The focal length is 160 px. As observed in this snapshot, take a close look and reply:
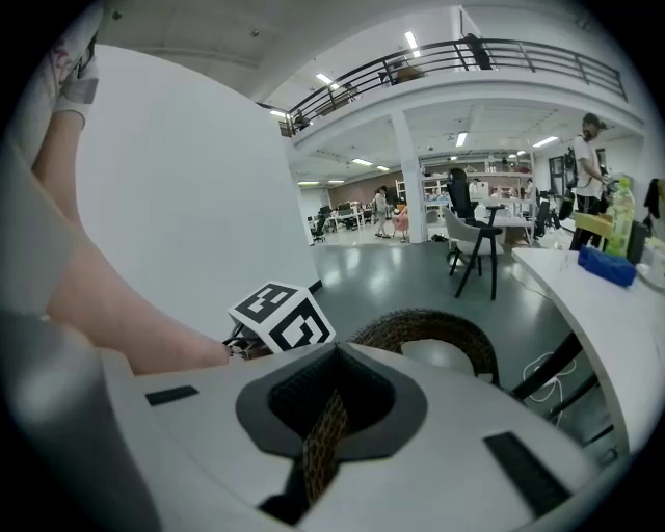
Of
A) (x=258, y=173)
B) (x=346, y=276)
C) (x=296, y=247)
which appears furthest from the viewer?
(x=346, y=276)

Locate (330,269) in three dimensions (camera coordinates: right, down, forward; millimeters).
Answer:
(-83, 67, 2531)

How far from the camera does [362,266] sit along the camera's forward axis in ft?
7.766

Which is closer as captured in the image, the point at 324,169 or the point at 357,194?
the point at 324,169

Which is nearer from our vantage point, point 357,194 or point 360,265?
point 360,265

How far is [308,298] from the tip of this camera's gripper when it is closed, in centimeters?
4.9

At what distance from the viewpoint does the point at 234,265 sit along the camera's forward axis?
1081 millimetres

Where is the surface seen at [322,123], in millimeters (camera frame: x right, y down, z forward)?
(-271, -2875, 2518)

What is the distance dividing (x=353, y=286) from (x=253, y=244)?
1.190m

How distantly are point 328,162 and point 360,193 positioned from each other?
2382mm

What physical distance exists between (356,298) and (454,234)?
109.4cm

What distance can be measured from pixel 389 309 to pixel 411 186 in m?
2.159

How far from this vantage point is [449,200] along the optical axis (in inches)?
86.57

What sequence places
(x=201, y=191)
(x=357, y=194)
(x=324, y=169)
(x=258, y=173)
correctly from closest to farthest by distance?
(x=201, y=191) < (x=258, y=173) < (x=324, y=169) < (x=357, y=194)

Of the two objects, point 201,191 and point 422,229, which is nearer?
point 201,191

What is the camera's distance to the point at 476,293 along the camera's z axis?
115.3cm

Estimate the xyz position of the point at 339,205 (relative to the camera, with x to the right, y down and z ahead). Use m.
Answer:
(0.141, -2.669, 6.675)

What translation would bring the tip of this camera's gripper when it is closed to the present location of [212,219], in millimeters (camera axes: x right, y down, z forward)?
(-861, -375, 807)

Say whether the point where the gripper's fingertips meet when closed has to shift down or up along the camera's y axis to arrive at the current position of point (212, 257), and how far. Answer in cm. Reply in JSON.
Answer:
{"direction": "up", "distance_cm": 11.2}

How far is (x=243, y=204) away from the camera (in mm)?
1106

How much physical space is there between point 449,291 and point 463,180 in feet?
3.885

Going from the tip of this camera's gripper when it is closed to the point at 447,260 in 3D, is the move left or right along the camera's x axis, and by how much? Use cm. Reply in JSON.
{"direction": "right", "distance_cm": 151.3}

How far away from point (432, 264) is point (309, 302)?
2160mm

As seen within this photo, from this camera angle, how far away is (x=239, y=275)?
3.671 ft

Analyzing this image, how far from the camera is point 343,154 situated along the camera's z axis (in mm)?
4333

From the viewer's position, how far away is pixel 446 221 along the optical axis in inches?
45.79

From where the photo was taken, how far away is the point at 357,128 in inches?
100.66
